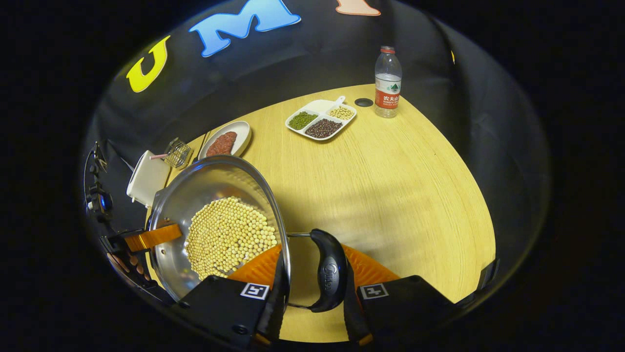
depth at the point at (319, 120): 38 centimetres
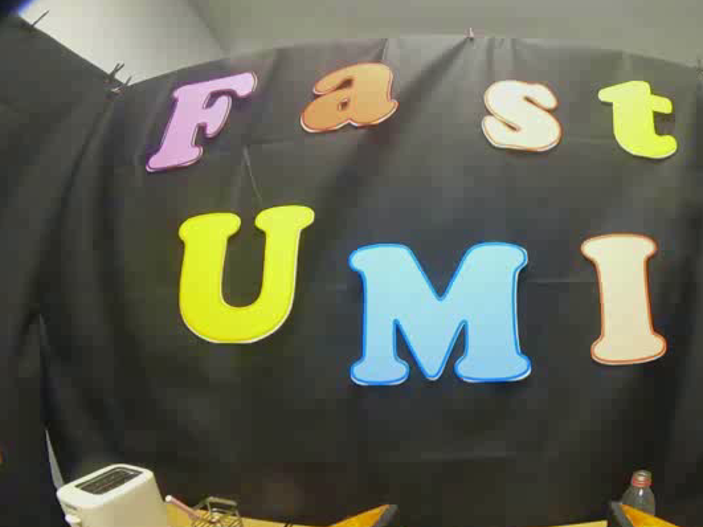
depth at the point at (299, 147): 96 centimetres
